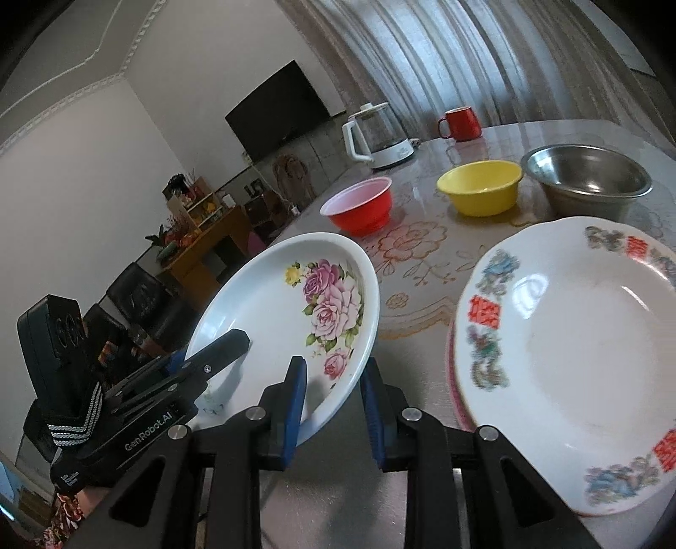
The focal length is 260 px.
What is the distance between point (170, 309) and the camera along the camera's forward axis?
2259 mm

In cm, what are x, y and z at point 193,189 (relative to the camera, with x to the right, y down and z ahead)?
(-175.4, -133.1, 275.3)

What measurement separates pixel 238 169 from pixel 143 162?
139.4 cm

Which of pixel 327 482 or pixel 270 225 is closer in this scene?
pixel 327 482

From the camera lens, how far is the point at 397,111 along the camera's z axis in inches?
57.40

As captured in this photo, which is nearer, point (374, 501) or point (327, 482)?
point (374, 501)

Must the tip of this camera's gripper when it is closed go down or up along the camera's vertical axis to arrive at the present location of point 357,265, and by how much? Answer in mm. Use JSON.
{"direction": "up", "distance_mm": 52}

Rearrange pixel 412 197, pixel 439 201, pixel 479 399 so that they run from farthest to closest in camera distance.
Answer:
1. pixel 412 197
2. pixel 439 201
3. pixel 479 399

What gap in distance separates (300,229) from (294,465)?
0.473m

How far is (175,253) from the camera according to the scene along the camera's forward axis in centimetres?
241.7

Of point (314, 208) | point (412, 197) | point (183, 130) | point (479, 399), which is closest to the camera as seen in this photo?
point (479, 399)

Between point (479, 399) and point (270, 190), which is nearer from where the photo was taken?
point (479, 399)

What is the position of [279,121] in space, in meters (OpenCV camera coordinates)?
(-0.465, -1.514, 1.877)

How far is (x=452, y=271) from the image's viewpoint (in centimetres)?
22.5

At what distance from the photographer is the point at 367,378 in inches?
3.99

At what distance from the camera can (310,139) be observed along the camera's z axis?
1.958 m

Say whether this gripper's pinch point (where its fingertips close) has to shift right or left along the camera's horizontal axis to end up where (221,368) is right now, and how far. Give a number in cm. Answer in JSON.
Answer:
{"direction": "left", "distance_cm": 7.4}

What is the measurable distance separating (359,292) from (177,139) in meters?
3.639

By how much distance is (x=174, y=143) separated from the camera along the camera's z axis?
98.44 inches

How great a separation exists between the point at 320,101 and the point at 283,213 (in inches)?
48.50

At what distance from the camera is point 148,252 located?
2.385m

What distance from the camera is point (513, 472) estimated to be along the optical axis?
0.047 m

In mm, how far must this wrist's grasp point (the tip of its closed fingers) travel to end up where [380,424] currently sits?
56

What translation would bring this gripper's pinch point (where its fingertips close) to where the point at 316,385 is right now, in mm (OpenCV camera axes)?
(-9, 11, 1)

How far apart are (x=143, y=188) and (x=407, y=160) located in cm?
321.7

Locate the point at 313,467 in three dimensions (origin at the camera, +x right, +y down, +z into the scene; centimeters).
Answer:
(-1.3, 11.7, 14.8)

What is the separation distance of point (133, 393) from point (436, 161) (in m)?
0.638
